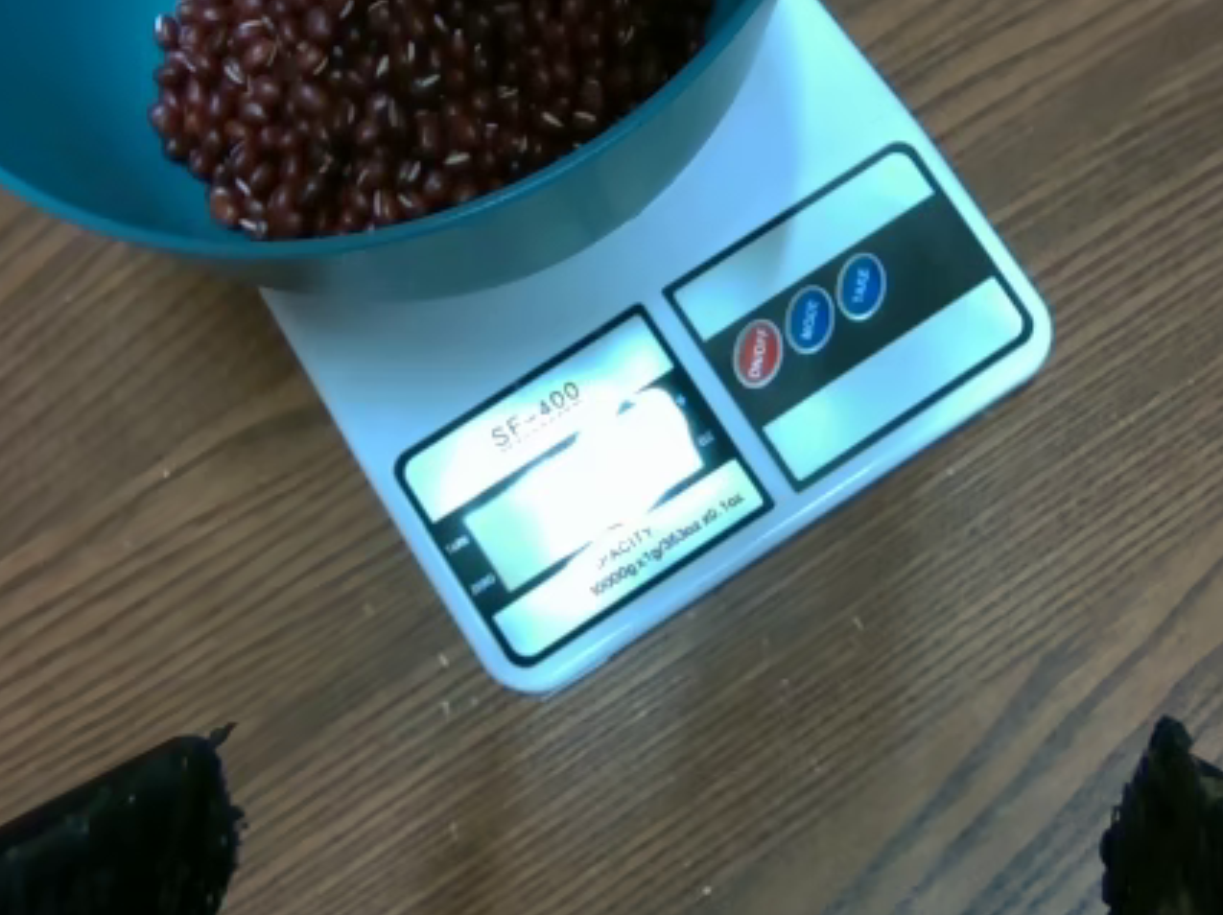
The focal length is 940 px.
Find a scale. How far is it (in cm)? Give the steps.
Location: (614, 418)
Endpoints: (385, 508), (940, 157)
Size in the image = sqrt((940 - 385)**2 + (508 - 157)**2) = 657 px
Real size ~ 15.1 cm
Distance from the camera = focal length * real size / size in the image = 940 * 15.1 / 657 = 21.6 cm
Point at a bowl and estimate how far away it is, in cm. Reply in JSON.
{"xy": [7, 27], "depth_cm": 17.4}
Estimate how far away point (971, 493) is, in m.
0.222
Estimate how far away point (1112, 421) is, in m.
0.224
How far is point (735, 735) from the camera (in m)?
0.214
